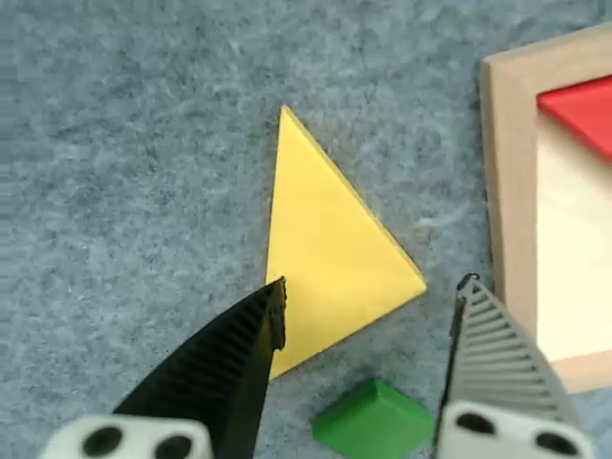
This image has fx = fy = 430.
Query: Need to know how much deeper the spot at (29, 417) is than the spot at (316, 54). Use centimetres. Number only.
Result: 6.8
Query: How far off is the spot at (425, 340) from whoever took this picture, in centimetres? Number only.
Result: 15.5
Query: depth from camera for the spot at (82, 70)
Use centimetres. Number only.
Result: 10.9
Query: Compute the depth difference, the spot at (11, 417) minus the spot at (445, 54). Use centimetres. Number only.
Result: 6.8
Query: what is distance between the spot at (29, 417) and the spot at (82, 70)
Use centimetres. Number only.
Result: 14.6
